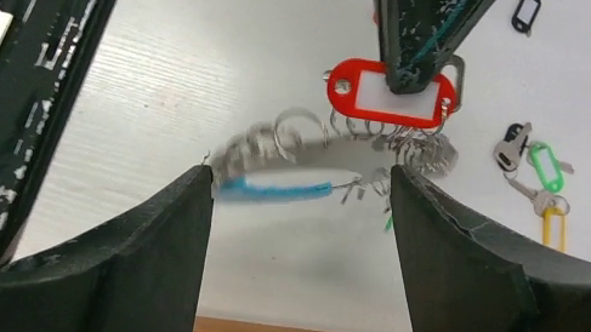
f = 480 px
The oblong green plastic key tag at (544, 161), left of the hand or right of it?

right

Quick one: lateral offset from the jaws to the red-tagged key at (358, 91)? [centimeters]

right by 2.0 cm

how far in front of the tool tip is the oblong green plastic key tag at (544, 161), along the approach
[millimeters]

~163 mm

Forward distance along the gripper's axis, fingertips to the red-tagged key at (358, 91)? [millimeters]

~36 mm

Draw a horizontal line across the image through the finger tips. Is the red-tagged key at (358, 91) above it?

yes

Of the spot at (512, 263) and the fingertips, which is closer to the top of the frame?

the fingertips

